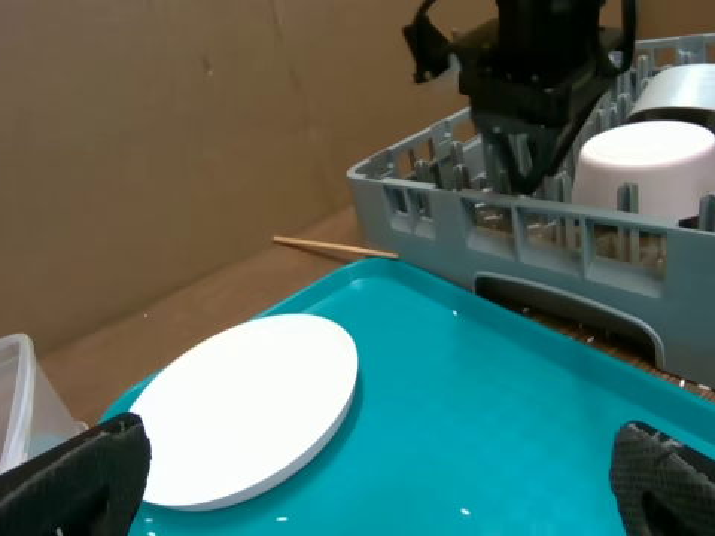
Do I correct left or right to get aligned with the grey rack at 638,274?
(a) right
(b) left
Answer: a
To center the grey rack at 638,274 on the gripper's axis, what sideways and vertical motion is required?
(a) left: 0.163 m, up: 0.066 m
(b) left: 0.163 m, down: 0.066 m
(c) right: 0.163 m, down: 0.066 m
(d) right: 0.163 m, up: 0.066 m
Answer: c
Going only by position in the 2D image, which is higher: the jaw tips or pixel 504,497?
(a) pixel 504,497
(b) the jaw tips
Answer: b
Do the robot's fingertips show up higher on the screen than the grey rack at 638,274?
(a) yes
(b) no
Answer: b
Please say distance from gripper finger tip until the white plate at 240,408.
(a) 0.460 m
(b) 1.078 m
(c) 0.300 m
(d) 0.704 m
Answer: c
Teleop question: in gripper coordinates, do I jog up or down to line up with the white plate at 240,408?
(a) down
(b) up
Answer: a
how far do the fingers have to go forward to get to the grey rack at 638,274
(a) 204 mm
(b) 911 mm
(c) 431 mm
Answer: a
